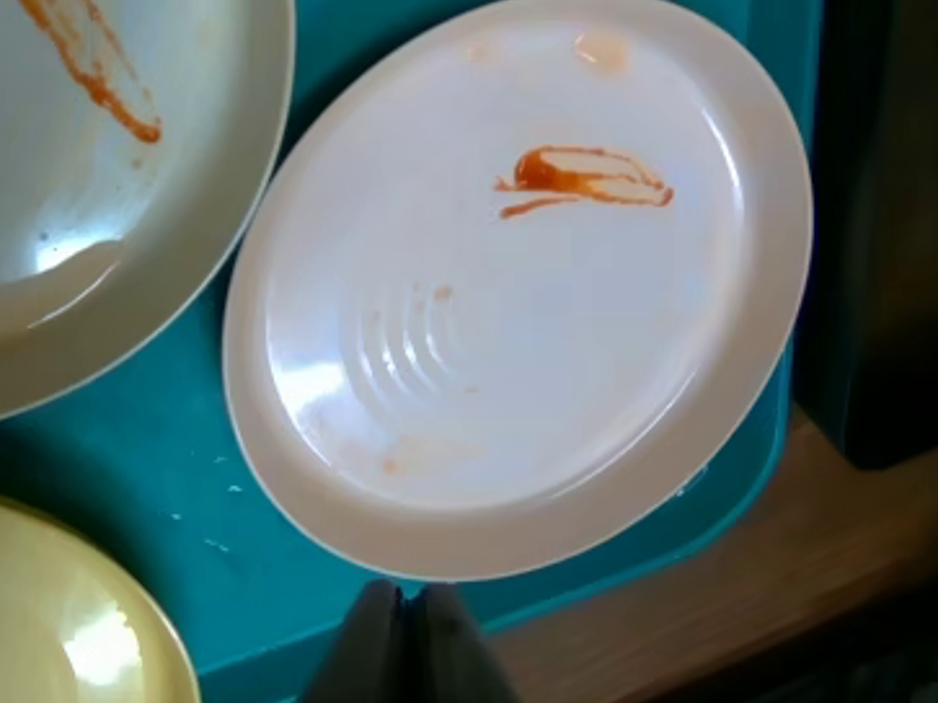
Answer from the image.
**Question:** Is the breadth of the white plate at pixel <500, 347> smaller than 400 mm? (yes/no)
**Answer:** yes

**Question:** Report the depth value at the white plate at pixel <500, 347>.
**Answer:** 263 mm

